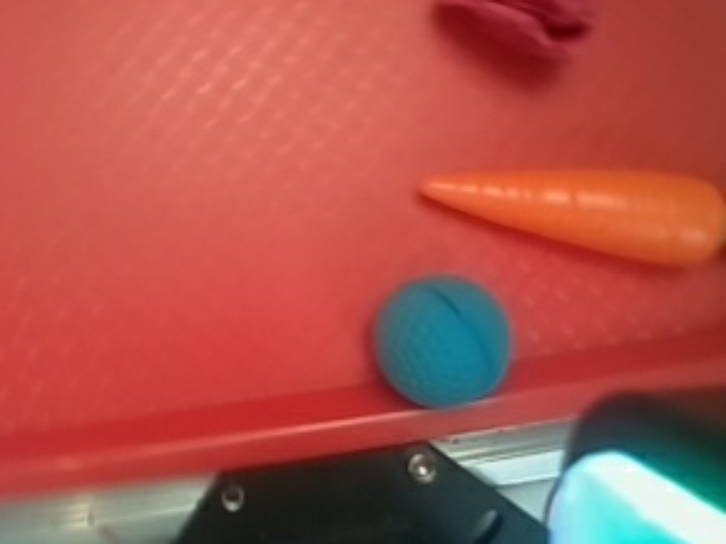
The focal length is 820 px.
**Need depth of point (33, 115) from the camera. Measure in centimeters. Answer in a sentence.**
The camera sees point (33, 115) at a depth of 25.2 cm.

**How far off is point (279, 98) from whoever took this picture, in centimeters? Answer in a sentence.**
Point (279, 98) appears at a camera distance of 26.4 cm.

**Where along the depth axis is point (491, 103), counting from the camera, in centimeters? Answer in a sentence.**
Measured from the camera, point (491, 103) is 27.4 cm away.

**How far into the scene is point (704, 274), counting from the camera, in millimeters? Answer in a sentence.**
The distance from the camera to point (704, 274) is 284 mm.

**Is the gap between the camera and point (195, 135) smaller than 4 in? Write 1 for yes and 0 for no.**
0

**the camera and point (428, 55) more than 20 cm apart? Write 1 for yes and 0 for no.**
1

